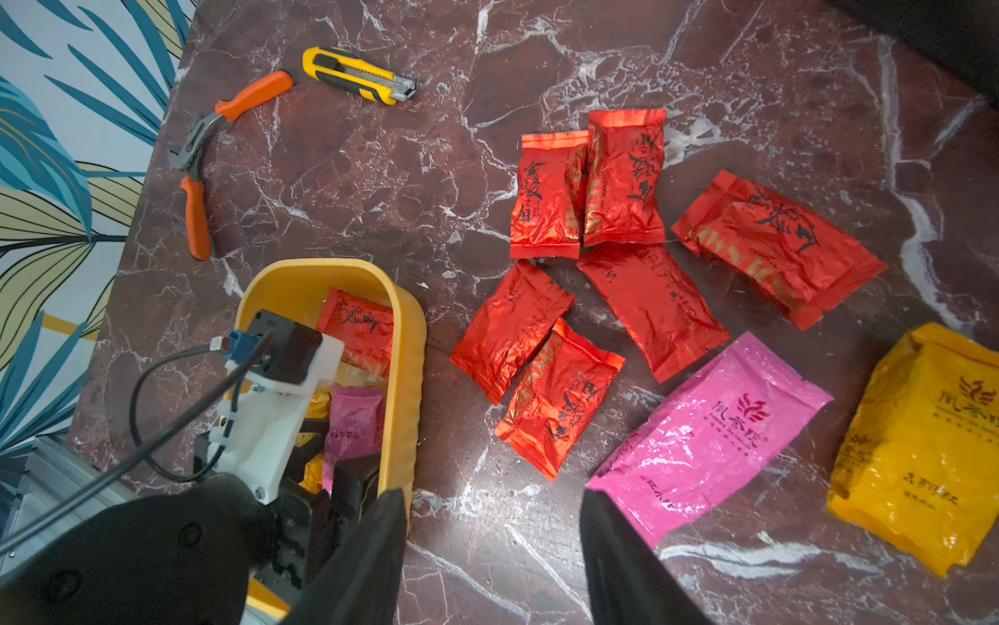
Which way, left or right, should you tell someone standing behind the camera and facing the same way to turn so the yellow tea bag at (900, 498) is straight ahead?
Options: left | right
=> right
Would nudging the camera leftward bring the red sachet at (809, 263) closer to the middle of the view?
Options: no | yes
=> no
